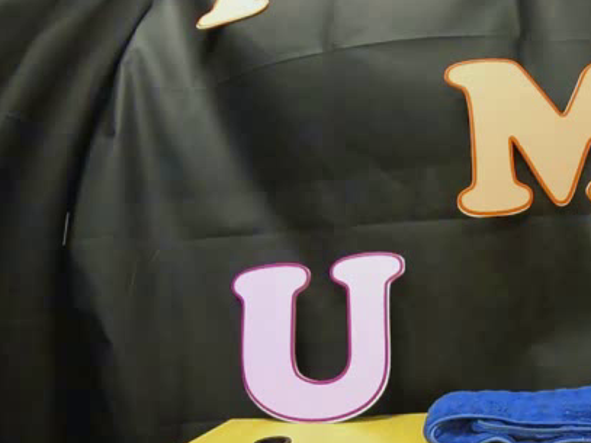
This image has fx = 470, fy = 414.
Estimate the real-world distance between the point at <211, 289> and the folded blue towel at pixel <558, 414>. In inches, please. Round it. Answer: 25 in.
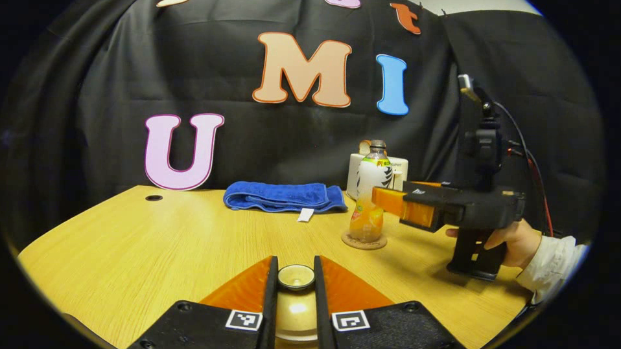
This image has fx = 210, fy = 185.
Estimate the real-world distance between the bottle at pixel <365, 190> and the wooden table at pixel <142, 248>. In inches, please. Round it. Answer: 15 in.
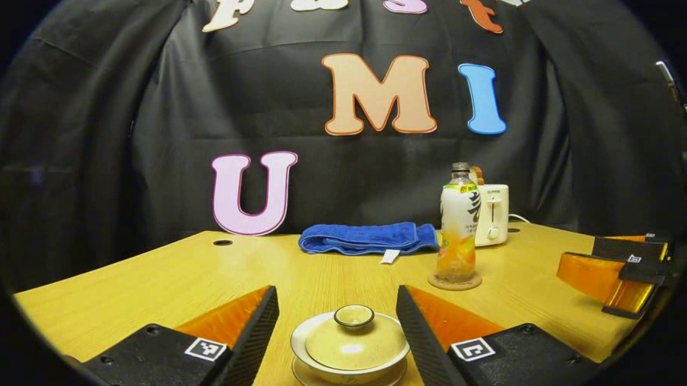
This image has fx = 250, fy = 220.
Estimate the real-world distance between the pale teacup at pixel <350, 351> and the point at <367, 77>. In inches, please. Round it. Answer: 32 in.
